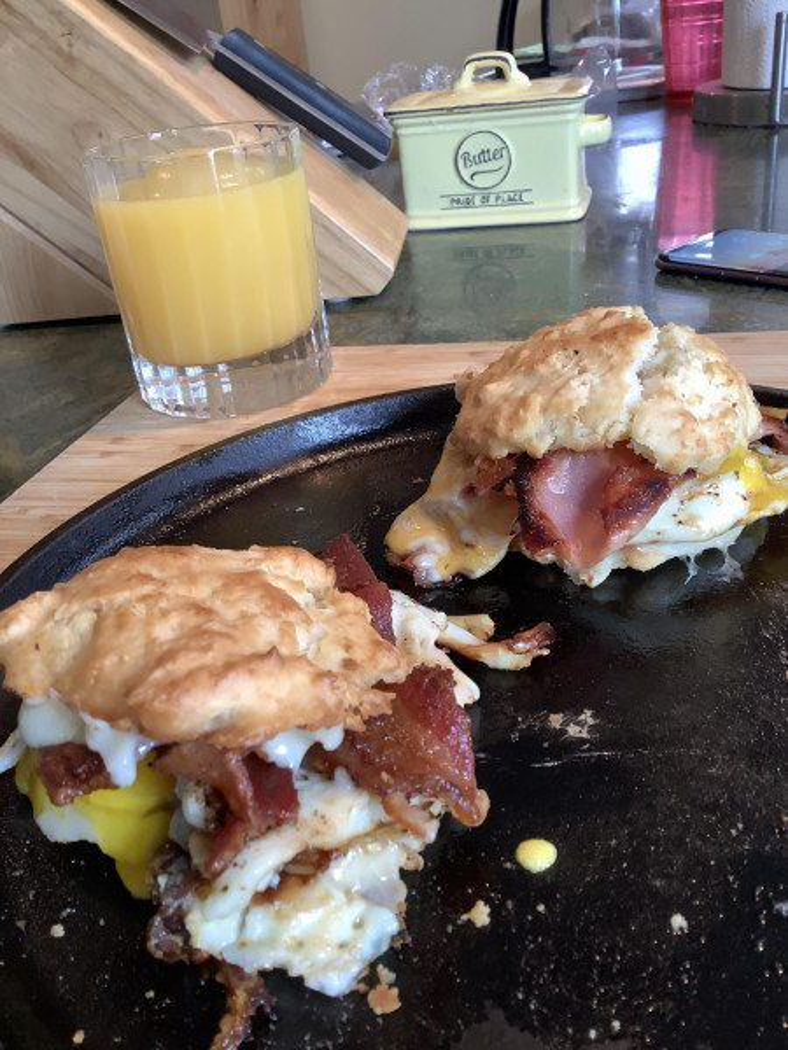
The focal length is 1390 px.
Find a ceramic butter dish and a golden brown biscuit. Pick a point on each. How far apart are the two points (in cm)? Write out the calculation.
Ceramic butter dish: pixel (496, 147), depth ≈ 71.1 cm
Golden brown biscuit: pixel (612, 394), depth ≈ 40.9 cm
Gap in the image plane ≈ 15.5 cm
Depth gap = 71.1 - 40.9 = 30.2 cm
Distance = sqrt(gap in the image plane^2 + depth gap^2) = sqrt(15.5^2 + 30.2^2) = 33.9 cm
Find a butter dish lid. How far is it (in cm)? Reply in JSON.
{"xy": [491, 88], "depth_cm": 69.4}
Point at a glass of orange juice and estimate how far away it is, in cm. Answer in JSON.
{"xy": [212, 266], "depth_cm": 51.1}
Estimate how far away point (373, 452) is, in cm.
48.3
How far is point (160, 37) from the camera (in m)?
0.578
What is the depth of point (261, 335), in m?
0.528
